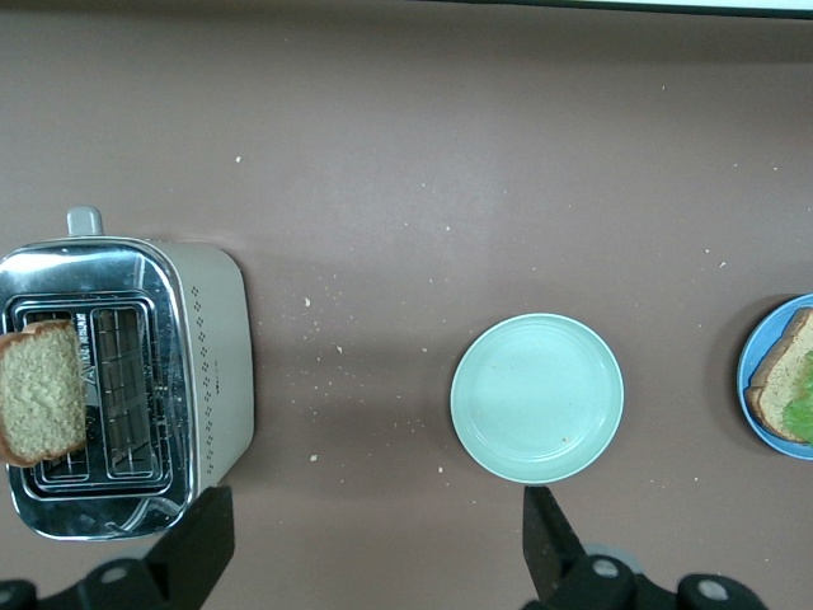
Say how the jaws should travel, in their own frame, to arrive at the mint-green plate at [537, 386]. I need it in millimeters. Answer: Right: 158 mm; down: 63 mm; forward: 407 mm.
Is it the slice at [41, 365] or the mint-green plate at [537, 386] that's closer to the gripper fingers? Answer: The slice.
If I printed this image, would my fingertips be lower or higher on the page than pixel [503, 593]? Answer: Higher.
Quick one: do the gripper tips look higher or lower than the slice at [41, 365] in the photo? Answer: Lower.
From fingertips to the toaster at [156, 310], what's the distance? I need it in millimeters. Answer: 296 mm.
